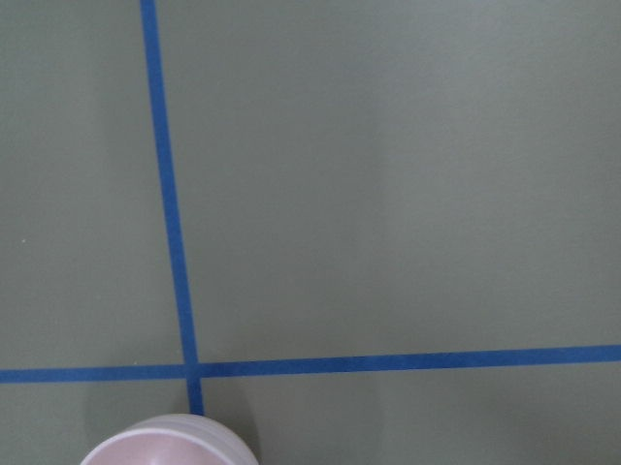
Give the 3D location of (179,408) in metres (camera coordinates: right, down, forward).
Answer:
(-0.094, 0.127, 0.320)

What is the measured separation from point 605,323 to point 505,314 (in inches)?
2.36

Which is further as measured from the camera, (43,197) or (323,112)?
(43,197)

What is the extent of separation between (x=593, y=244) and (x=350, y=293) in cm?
15.2

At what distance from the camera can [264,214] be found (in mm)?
300

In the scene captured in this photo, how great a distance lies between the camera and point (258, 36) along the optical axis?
0.29 metres

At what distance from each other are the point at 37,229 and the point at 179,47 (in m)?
0.17

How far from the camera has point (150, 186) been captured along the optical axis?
309 millimetres

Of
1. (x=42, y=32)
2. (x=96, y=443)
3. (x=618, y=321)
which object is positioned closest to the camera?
(x=618, y=321)

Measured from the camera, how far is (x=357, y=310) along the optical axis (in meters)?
0.30

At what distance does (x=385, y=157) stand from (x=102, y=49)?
206mm

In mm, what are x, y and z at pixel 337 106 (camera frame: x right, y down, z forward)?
(17, -80, 288)

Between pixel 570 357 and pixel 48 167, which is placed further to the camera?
pixel 48 167

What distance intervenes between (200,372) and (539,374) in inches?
8.87

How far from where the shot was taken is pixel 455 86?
27.7cm

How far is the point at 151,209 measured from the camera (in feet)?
1.02

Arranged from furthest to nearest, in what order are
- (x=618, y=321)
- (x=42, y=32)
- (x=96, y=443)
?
(x=96, y=443) > (x=42, y=32) > (x=618, y=321)

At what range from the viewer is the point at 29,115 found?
31.7cm

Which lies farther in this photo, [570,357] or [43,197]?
[43,197]

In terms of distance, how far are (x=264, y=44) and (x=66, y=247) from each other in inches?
7.87

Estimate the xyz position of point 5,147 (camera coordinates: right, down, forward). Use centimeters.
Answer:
(-22.0, -6.0, 32.2)

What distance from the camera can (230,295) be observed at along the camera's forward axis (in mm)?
308

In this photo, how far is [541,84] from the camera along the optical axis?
27.0cm
